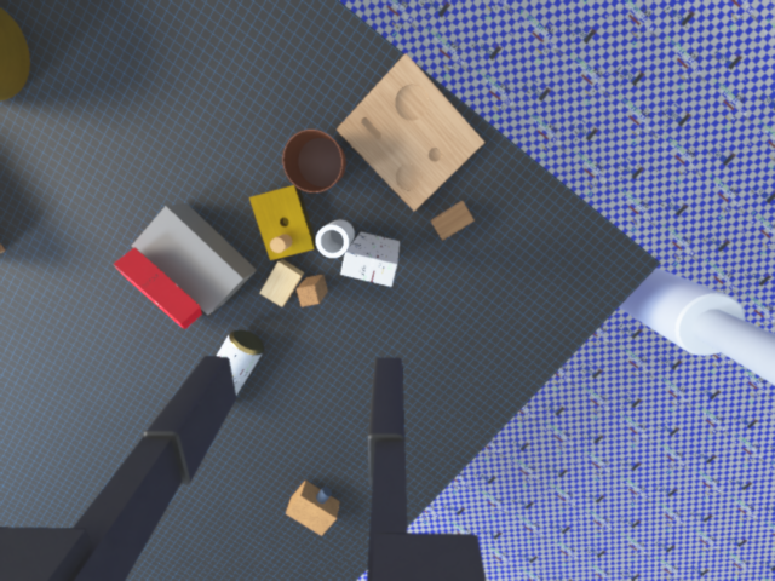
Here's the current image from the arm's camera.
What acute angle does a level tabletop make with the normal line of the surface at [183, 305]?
About 55°.
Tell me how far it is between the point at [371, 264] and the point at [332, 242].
About 5.9 inches.
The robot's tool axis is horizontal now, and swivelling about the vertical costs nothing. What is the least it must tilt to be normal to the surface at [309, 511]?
About 89°.
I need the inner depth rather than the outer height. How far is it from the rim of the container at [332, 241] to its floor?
About 2.6 inches.
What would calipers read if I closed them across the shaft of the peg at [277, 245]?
About 0.7 inches.
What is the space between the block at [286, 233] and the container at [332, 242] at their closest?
About 0.7 inches.
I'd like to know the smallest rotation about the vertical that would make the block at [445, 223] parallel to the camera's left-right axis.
About 33°.
